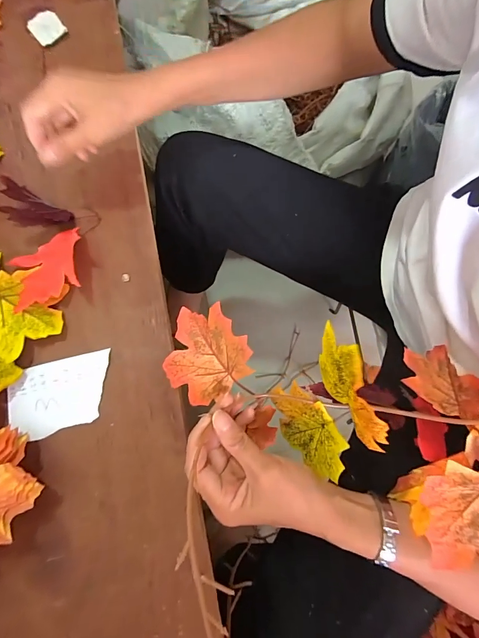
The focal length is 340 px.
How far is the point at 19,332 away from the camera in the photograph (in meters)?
0.328

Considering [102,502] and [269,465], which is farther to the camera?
[102,502]

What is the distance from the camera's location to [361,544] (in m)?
0.277

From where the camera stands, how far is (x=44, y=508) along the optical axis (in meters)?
0.300

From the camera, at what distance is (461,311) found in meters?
0.288

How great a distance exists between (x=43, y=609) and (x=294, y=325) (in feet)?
2.070

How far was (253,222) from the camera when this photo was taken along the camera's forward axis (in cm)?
41.5

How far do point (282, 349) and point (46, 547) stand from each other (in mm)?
581

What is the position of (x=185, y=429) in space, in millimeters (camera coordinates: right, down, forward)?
(-49, 100, 315)

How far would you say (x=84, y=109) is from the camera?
0.998ft

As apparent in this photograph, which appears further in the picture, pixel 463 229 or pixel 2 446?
pixel 2 446

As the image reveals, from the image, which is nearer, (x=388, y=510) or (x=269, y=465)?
(x=269, y=465)

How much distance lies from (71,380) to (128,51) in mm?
628

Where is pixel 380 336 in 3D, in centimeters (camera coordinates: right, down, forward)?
(22.9, 2.8, 56.0)

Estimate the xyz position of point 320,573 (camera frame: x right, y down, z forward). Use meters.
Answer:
(0.073, 0.229, 0.319)

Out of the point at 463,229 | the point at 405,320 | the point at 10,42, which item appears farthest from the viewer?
the point at 10,42

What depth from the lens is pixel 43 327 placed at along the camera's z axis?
0.333 metres

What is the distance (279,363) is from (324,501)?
1.713 ft

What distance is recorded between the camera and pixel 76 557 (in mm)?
288

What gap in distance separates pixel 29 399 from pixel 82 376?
0.051 meters

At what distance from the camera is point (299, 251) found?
1.464 feet

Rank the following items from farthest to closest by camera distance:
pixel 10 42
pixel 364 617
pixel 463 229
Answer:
1. pixel 10 42
2. pixel 364 617
3. pixel 463 229

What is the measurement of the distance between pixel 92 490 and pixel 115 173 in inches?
13.09
